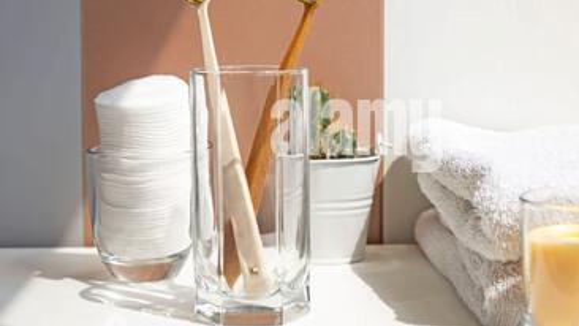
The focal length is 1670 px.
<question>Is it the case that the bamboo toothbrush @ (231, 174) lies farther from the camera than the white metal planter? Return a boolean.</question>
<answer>False</answer>
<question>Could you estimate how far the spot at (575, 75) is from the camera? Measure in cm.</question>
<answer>Approx. 111.3 cm.</answer>
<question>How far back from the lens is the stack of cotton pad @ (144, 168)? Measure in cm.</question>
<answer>Approx. 98.6 cm.</answer>
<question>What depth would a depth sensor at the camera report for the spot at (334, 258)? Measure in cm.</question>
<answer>Approx. 105.4 cm.</answer>
